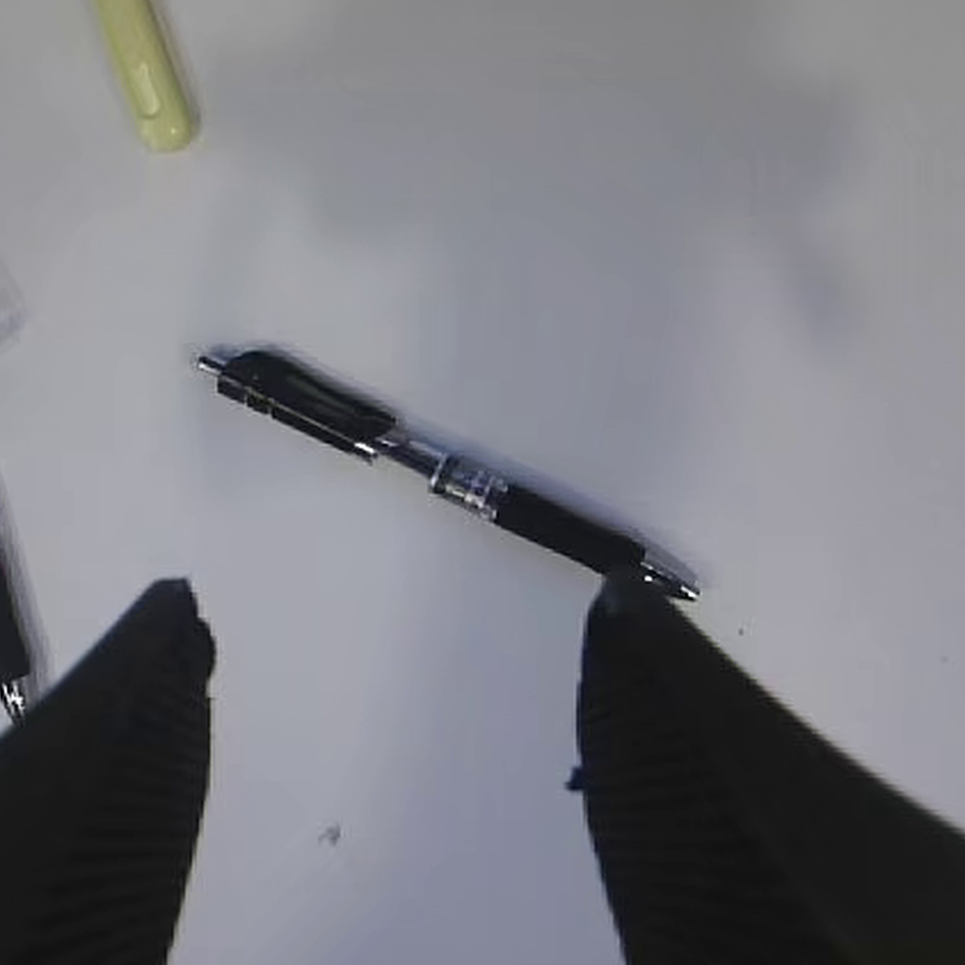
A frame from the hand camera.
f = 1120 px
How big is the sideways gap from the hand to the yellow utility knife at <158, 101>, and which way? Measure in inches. left: 2.3 inches
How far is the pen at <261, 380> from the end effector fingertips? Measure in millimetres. approximately 193 millimetres
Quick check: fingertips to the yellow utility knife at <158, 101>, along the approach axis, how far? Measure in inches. approximately 8.6 inches
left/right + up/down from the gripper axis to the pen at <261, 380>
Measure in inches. left: 1.2 inches, down: 2.2 inches
